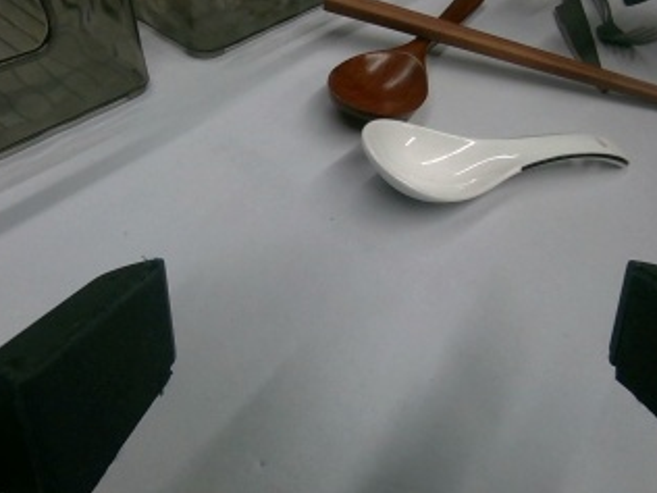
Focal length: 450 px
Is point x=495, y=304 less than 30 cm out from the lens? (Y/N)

Y

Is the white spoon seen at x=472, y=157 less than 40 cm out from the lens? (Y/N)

Y

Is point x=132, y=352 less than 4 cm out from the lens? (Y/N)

N

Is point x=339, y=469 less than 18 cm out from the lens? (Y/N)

Y

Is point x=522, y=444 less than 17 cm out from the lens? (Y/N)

Y

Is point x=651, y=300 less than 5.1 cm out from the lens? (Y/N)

N

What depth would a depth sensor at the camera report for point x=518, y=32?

about 27.5 cm

